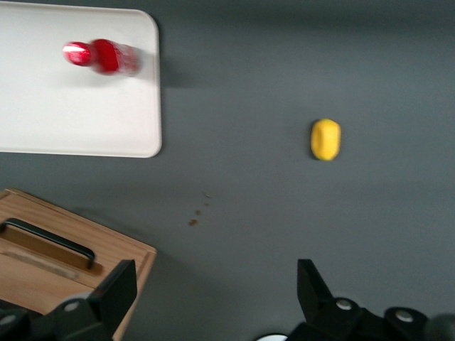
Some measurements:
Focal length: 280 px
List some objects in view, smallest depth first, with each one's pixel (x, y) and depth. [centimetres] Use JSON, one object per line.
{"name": "red bottle", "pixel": [107, 57], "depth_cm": 38.1}
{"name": "wooden box", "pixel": [37, 273], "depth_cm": 43.8}
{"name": "yellow object", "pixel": [325, 133], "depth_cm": 51.2}
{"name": "white tray", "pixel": [49, 104], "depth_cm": 52.6}

